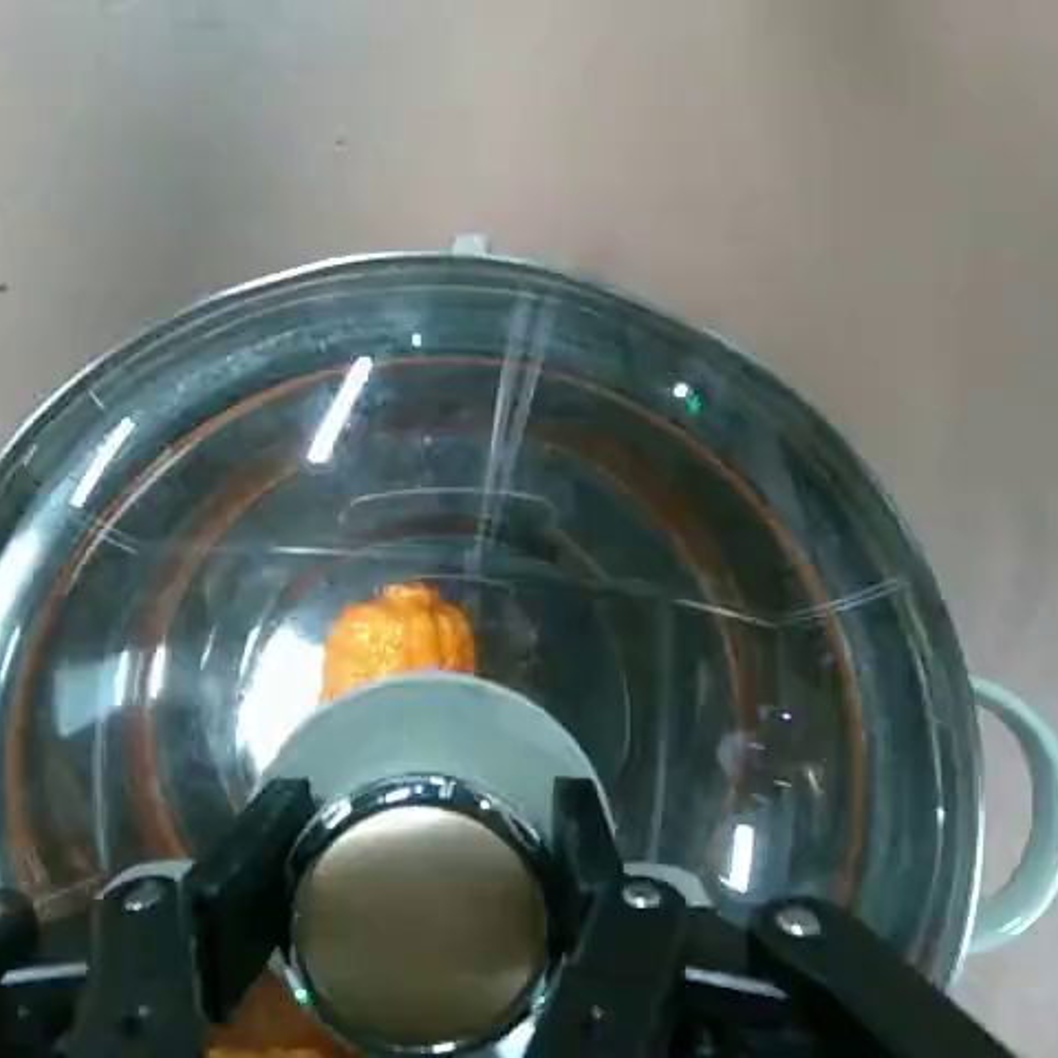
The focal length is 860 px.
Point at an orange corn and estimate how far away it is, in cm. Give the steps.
Pixel: (397, 635)
Opposite edges: (324, 649), (469, 620)
Size in pixels = sqrt((469 - 324)^2 + (649 - 620)^2) = 148 px
Physical size: about 4.2 cm
Distance = focal length * physical size / size in pixels = 860 * 4.2 / 148 = 24.4 cm
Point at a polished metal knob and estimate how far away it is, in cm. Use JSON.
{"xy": [419, 937], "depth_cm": 12.3}
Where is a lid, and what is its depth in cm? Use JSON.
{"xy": [651, 554], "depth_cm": 23.0}
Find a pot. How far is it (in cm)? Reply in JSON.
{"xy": [1050, 801], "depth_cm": 20.0}
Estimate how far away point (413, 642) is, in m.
0.23
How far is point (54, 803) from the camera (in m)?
0.20
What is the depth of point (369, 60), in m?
0.33
